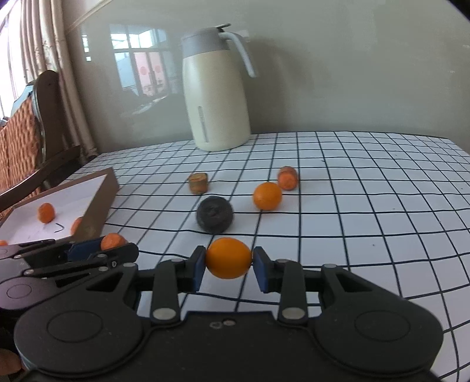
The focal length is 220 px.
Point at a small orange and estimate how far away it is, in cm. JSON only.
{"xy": [227, 256], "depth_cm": 13.0}
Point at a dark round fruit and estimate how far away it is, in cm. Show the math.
Location: (214, 214)
Edge pixels: (198, 206), (231, 223)
Apparent size = sqrt((231 - 198)^2 + (223 - 206)^2) = 37 px
Physical size ≈ 4.1 cm
Distance from the camera = focal length * physical size / apparent size = 220 * 4.1 / 37 = 24.4 cm
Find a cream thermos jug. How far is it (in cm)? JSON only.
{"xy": [214, 94], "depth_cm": 40.0}
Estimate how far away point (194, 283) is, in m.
0.093
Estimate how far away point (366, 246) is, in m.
0.183
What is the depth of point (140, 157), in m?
0.540
